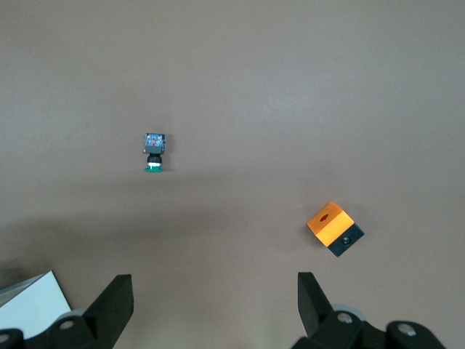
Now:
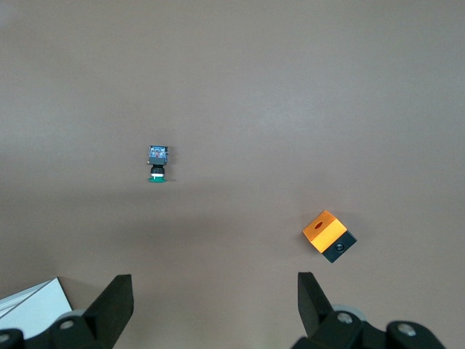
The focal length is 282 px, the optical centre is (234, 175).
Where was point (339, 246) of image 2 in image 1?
[346, 240]
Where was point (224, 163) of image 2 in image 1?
[225, 152]
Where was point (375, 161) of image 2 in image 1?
[384, 150]
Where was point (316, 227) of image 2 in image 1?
[321, 220]
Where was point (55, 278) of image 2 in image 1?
[49, 272]
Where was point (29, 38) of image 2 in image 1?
[14, 17]
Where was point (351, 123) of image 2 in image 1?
[360, 109]
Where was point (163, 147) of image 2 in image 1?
[160, 135]
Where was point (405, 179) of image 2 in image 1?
[416, 169]
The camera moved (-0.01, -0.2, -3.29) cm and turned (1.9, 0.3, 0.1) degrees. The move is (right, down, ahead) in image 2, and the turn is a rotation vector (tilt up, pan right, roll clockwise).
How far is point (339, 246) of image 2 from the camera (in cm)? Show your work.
Same point in image 1: (346, 240)
Lens distortion: small
Corrected for the turn = (346, 240) rotated by (-1.9, -0.3, -0.1) degrees = (345, 250)
Shift in x = 345 − 339 = 6 px, too small to triangulate
Estimated depth ≈ 56.8 cm
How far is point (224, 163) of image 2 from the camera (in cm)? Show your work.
Same point in image 1: (225, 152)
Lens distortion: small
Corrected for the turn = (225, 152) rotated by (-1.9, -0.3, -0.1) degrees = (224, 161)
Shift in y = 161 − 163 = -2 px, too small to triangulate
Estimated depth ≈ 62.5 cm
